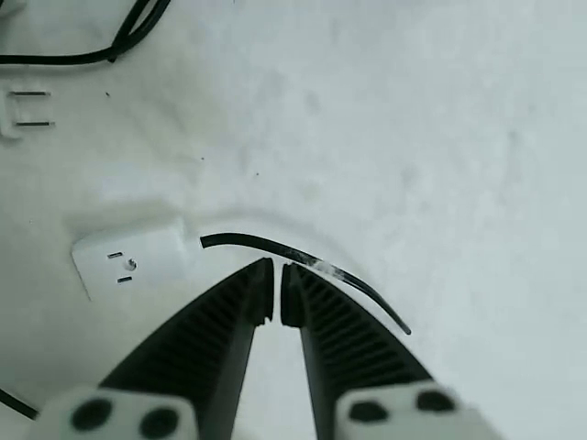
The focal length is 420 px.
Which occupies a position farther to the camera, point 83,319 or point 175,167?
point 83,319

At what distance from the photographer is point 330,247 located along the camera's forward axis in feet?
0.665

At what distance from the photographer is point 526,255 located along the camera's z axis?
20.3cm

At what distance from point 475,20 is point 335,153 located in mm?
77

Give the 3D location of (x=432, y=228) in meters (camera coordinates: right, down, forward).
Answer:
(0.069, 0.007, 0.199)

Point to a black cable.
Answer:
(303,260)

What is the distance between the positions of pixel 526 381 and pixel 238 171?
0.191 meters

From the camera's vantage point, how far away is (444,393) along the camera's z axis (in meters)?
0.079

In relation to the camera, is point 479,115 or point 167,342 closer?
point 167,342

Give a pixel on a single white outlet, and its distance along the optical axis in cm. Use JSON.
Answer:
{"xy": [133, 260], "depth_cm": 20.7}

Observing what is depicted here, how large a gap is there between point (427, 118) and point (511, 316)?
0.369ft

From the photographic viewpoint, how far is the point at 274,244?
0.200 m

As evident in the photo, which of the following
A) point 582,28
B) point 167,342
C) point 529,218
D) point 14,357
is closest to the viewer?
point 167,342

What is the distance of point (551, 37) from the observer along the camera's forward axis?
171 mm

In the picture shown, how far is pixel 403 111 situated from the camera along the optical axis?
0.181m

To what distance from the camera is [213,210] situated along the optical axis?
0.197 metres

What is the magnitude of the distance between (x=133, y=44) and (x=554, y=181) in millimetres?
194

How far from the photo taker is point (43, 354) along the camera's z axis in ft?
0.739

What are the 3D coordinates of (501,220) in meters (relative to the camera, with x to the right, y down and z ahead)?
(0.100, 0.003, 0.197)
